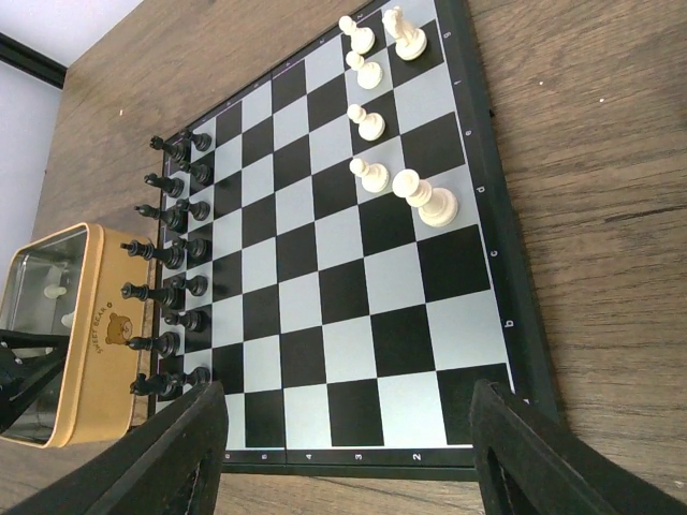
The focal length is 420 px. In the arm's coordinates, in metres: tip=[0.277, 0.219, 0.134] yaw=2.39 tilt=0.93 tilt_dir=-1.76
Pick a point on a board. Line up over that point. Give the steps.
Board: at (361, 317)
Going straight down, the gripper lands at: (493, 400)
Gap right in the image ≈ -0.065 m
Gap up in the image ≈ 0.040 m
Image right, in the arm's axes = (cos(yaw), sin(yaw)) = (cos(2.39), sin(2.39)) = (-0.731, 0.683)
Image up, in the arm's axes = (-sin(yaw), cos(yaw)) = (-0.683, -0.731)
Move = gap right × image right + gap up × image up = -0.065 × (-0.731, 0.683) + 0.040 × (-0.683, -0.731) = (0.020, -0.074) m
Goal = tip + move = (0.277, 0.219) + (0.020, -0.074) = (0.297, 0.145) m
Length of the move = √(0.020² + (-0.074)²) = 0.077 m
Already lined up (within 0.02 m)? 0.077 ≥ 0.02, so no
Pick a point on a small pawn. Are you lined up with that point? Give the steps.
Small pawn: at (368, 70)
Going straight down, the gripper lands at: (493, 400)
Gap right in the image ≈ -0.049 m
Gap up in the image ≈ 0.183 m
Image right, in the arm's axes = (cos(yaw), sin(yaw)) = (cos(2.39), sin(2.39)) = (-0.731, 0.683)
Image up, in the arm's axes = (-sin(yaw), cos(yaw)) = (-0.683, -0.731)
Move = gap right × image right + gap up × image up = -0.049 × (-0.731, 0.683) + 0.183 × (-0.683, -0.731) = (-0.089, -0.167) m
Goal = tip + move = (0.277, 0.219) + (-0.089, -0.167) = (0.188, 0.052) m
Length of the move = √((-0.089)² + (-0.167)²) = 0.189 m
Lined up (within 0.02 m)? 0.189 ≥ 0.02, so no
